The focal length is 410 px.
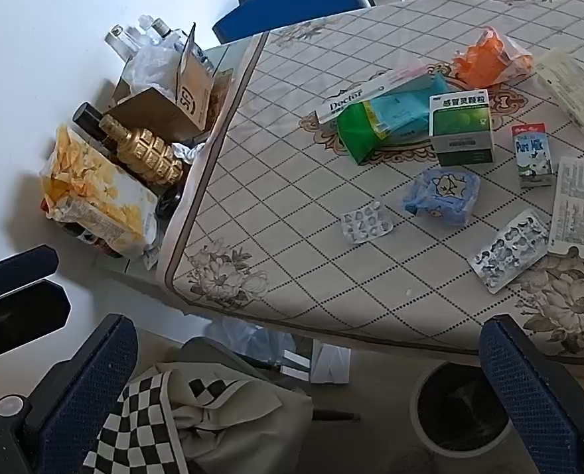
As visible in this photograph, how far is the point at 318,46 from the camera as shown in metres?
0.840

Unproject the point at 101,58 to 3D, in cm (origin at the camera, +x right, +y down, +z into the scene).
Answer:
(-49.1, -44.3, 88.6)

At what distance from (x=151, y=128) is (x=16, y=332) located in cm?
74.3

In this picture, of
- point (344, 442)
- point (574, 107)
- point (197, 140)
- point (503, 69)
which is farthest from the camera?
point (344, 442)

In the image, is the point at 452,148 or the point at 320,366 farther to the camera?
the point at 320,366

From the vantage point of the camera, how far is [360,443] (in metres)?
1.145

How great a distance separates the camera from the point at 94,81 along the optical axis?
883mm

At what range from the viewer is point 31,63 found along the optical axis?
735mm

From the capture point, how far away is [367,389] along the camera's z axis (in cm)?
121.6

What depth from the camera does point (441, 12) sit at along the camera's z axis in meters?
0.701

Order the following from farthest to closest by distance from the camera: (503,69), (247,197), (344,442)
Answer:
(344,442) → (247,197) → (503,69)

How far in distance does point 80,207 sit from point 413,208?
22.63 inches

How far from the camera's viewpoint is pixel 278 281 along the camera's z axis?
62.9 centimetres

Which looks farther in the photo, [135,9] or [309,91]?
[135,9]

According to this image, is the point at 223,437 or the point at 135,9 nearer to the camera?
the point at 223,437

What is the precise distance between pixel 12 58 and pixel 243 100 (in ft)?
1.832

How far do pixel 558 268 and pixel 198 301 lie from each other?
1.950ft

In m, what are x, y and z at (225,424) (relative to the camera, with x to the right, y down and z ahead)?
(-0.147, 0.411, 0.821)

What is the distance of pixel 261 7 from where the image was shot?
1.160 m

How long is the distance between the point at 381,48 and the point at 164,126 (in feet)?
1.545

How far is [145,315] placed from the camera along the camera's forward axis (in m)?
1.074

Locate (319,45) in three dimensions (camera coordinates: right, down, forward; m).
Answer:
(0.059, -0.426, 0.840)

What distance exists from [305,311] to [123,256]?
0.443 m
